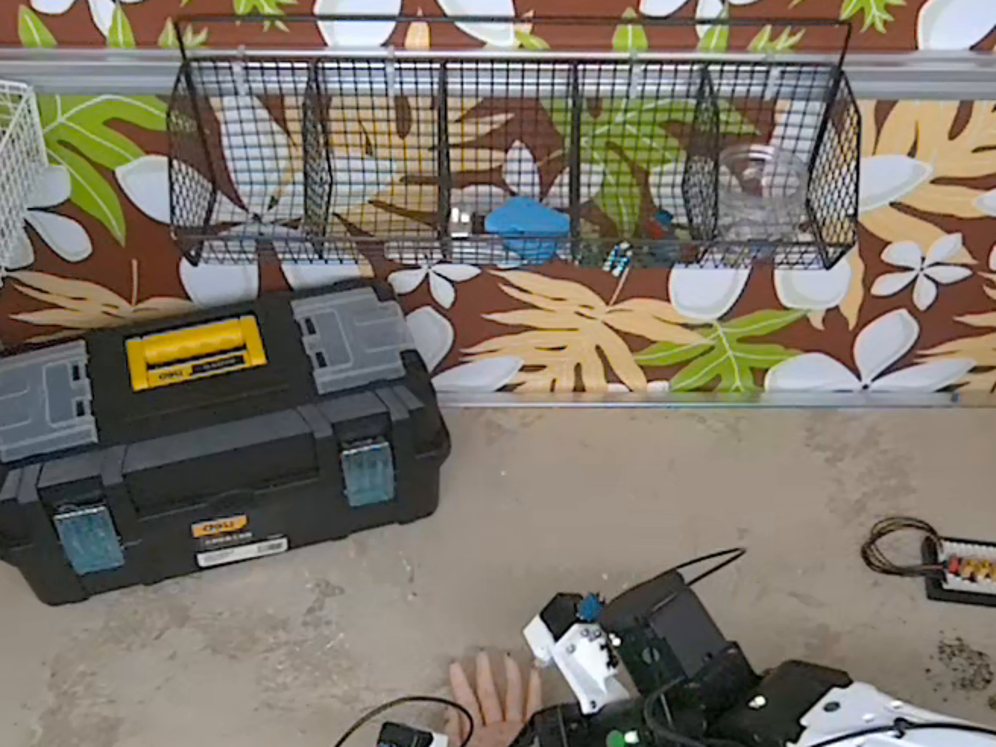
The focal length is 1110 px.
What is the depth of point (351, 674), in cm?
101.7
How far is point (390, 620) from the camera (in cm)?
105.9
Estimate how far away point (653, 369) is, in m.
1.253
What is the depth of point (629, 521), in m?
1.120
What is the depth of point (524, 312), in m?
1.172
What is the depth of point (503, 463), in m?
1.185
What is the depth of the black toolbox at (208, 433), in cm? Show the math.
Real size ≈ 24.4 cm
Endpoints: (183, 307), (233, 559)
Size in the image = √((233 − 183)² + (559 − 307)²) = 257 px
Distance from the camera = focal length × real size / size in the image = 1110 × 24.4 / 257 = 105.4 cm
